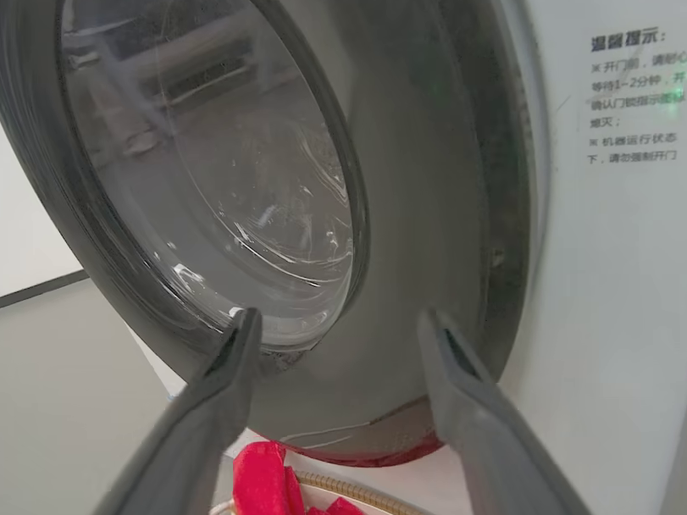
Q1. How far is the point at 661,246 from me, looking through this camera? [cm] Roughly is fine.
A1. 17 centimeters

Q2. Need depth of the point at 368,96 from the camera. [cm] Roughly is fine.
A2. 15 centimeters

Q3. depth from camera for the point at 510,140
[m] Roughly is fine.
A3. 0.14 meters

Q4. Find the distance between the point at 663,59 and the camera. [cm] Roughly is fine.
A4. 14 centimeters

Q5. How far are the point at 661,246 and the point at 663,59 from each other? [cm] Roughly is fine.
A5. 7 centimeters

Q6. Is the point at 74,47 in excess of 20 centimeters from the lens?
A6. Yep

